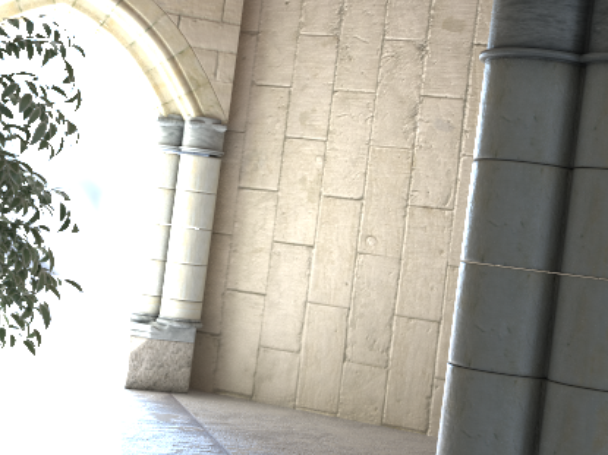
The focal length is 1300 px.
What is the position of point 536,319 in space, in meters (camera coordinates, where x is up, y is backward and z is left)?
(-0.20, -2.80, -0.51)

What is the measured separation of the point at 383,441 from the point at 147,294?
203 centimetres

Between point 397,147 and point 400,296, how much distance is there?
0.92 meters

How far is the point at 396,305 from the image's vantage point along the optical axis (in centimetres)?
791

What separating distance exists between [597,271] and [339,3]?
5.79m

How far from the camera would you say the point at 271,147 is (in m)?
8.45

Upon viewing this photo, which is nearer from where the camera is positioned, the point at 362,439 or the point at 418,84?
the point at 362,439

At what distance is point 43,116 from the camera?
3.90 m

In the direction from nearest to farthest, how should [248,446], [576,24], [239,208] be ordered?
1. [576,24]
2. [248,446]
3. [239,208]

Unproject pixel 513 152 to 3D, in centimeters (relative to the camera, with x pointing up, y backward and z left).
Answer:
(16, -281, -46)

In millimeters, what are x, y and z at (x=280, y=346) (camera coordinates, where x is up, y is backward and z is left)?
(-757, -8308, 146)

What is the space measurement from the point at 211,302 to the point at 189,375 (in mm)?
541

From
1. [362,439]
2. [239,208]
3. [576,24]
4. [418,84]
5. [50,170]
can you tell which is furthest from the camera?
[50,170]

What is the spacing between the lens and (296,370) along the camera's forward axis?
8.23 metres

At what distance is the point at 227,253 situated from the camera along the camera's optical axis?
856cm

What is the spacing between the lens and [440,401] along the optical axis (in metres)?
7.72

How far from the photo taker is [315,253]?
8.22m

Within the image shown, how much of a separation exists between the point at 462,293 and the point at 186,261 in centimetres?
554

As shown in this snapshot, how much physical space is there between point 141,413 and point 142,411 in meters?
0.06

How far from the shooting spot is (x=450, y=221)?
7.77m

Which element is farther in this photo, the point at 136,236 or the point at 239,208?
the point at 136,236

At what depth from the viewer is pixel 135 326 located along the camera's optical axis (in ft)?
27.3

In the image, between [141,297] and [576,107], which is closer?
[576,107]
